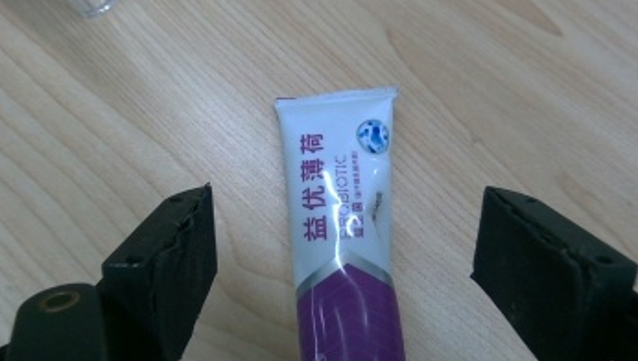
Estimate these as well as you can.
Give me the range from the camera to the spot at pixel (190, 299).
Around 8.1 cm
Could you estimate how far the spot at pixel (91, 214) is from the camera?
Around 14.6 cm
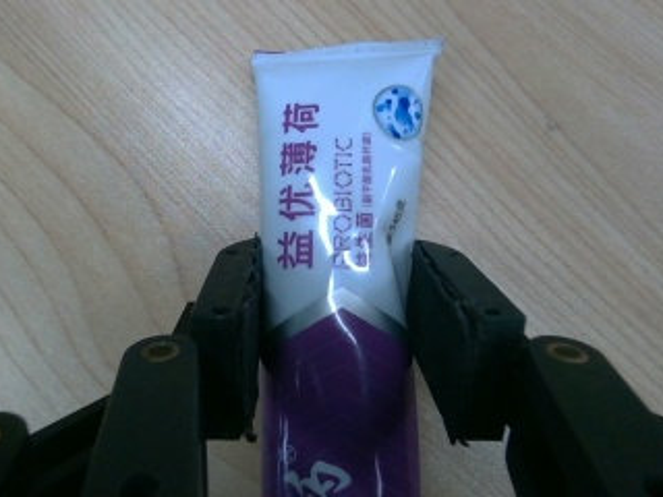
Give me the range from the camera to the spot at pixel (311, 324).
Around 8.0 cm
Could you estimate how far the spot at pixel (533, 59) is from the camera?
Around 12.4 cm
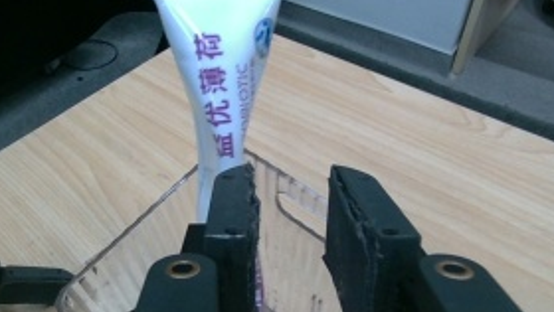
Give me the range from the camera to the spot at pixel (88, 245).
Around 28.0 cm
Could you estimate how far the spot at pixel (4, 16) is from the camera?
Around 127.6 cm
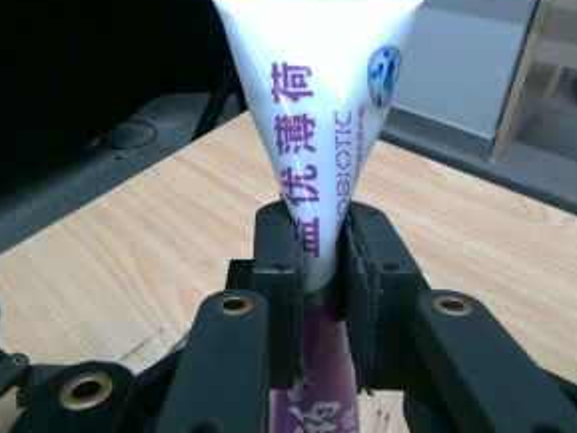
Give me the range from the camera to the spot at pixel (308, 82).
Around 7.9 cm
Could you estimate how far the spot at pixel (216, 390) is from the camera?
Around 5.3 cm
